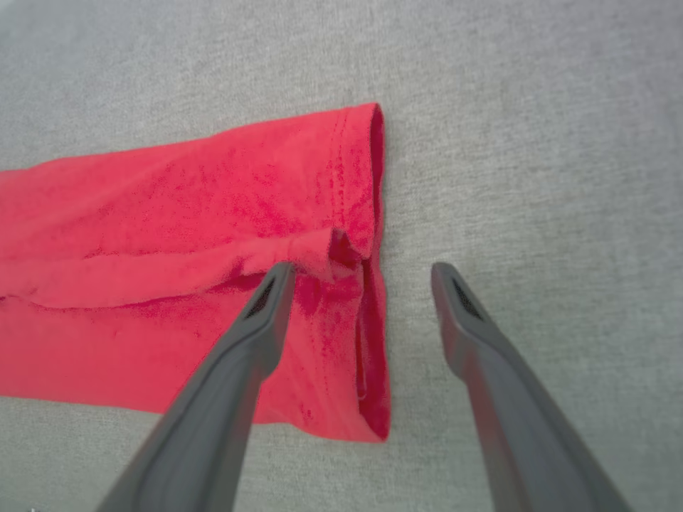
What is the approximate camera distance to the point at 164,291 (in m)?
0.17

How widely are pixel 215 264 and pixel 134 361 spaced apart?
0.08 meters

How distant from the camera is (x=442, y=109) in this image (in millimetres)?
150

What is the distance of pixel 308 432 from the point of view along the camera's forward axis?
0.492 feet

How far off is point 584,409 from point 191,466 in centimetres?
12.9

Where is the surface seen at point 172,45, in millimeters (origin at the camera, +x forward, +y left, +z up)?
(219, 107, 133)

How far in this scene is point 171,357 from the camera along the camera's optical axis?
176mm

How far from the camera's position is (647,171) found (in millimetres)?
121

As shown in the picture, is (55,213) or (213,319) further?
(55,213)

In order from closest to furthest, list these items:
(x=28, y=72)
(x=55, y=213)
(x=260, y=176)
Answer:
(x=260, y=176) < (x=55, y=213) < (x=28, y=72)

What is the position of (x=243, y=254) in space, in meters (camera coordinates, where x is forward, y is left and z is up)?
(0.151, 0.042, 0.001)

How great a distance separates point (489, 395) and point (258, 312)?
5.6cm

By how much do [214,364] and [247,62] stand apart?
0.18 metres

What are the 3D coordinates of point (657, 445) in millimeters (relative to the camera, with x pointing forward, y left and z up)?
(110, -109, -66)

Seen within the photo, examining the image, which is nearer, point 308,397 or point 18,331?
point 308,397

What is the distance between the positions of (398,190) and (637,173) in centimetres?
9.1

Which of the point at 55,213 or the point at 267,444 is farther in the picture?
the point at 55,213

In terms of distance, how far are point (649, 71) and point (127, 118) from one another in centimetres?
27.1

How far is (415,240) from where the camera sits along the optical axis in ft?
0.48

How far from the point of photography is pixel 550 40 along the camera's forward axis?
5.50 inches

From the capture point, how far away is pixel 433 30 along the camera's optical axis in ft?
0.52

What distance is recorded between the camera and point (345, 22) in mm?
175

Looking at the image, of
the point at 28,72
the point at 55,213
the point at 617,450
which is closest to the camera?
the point at 617,450
